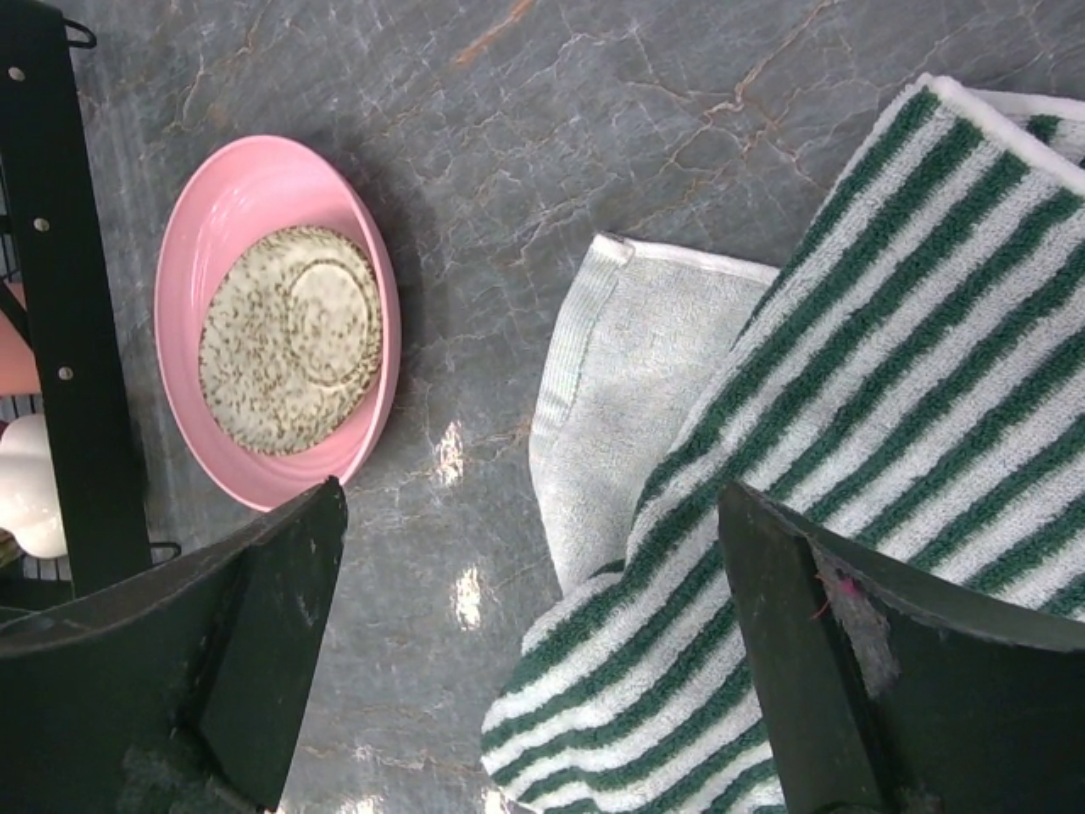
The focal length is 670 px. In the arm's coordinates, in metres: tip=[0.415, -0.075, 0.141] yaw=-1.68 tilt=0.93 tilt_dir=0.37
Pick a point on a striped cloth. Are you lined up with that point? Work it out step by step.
Striped cloth: at (848, 509)
Where the gripper would land if lowered vertically: (680, 450)
Gap right in the image ≈ 0.053 m
Gap up in the image ≈ -0.018 m
Image right, in the arm's axes = (cos(yaw), sin(yaw)) = (cos(-1.68), sin(-1.68)) = (-0.109, -0.994)
Image up, in the arm's axes = (-sin(yaw), cos(yaw)) = (0.994, -0.109)
Move = gap right * image right + gap up * image up = 0.053 * (-0.109, -0.994) + (-0.018) * (0.994, -0.109) = (-0.024, -0.051) m
Target = tip + move = (0.415, -0.075) + (-0.024, -0.051) = (0.391, -0.126) m
Distance to move = sqrt((-0.024)^2 + (-0.051)^2) = 0.056 m
Lined up (within 0.02 m)? 0.056 >= 0.02, so no
